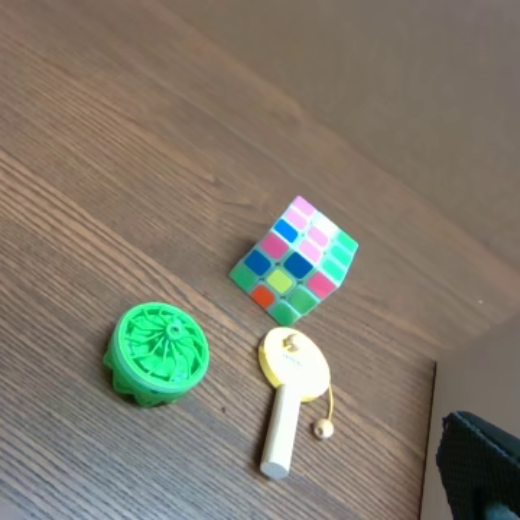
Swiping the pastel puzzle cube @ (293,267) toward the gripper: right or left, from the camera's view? left
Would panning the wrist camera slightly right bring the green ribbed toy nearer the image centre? no
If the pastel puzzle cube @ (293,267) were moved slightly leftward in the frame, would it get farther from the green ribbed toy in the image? no
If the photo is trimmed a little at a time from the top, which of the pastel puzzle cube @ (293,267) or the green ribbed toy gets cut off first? the pastel puzzle cube
